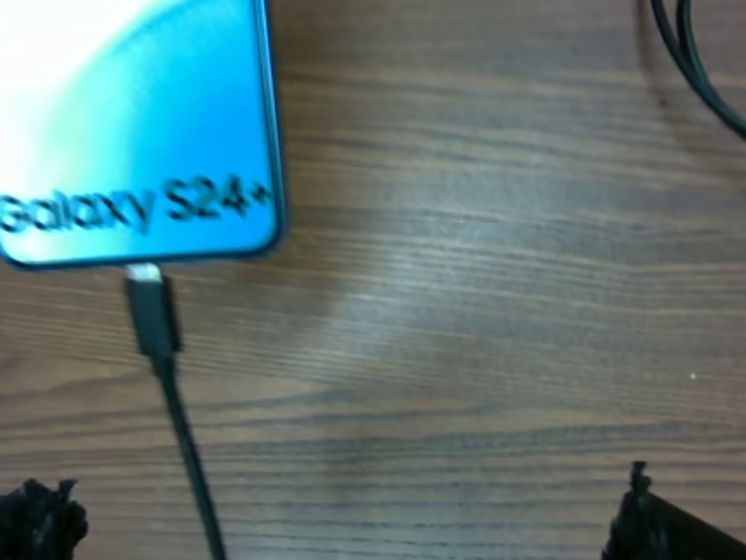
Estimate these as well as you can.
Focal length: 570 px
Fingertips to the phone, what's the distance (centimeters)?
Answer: It measures 10.0cm.
